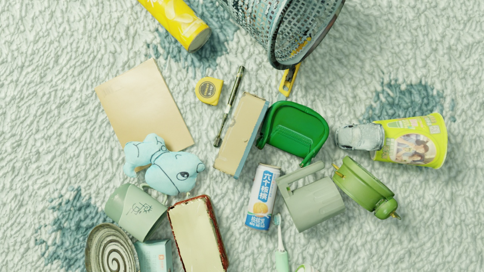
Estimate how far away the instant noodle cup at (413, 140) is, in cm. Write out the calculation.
Edge pixels: (369, 151), (447, 151)
True span ≈ 15.4 cm
Span in pixels = 447 - 369 = 78 px
Focal length ≈ 350 px
Depth = focal length * true span / span in pixels = 350 * 15.4 / 78 = 69.1 cm
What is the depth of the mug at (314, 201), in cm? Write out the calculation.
Edge pixels: (299, 168), (324, 221)
True span ≈ 11.7 cm
Span in pixels = sqrt((324 - 299)^2 + (221 - 168)^2) = 59 px
Depth = focal length * true span / span in pixels = 350 * 11.7 / 59 = 69.4 cm
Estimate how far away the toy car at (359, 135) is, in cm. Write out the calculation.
Edge pixels: (334, 136), (384, 136)
True span ≈ 9.9 cm
Span in pixels = 384 - 334 = 50 px
Depth = focal length * true span / span in pixels = 350 * 9.9 / 50 = 69.3 cm
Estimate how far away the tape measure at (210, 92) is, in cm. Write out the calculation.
Edge pixels: (211, 77), (204, 103)
True span ≈ 5.8 cm
Span in pixels = sqrt((211 - 204)^2 + (103 - 77)^2) = 27 px
Depth = focal length * true span / span in pixels = 350 * 5.8 / 27 = 75.2 cm
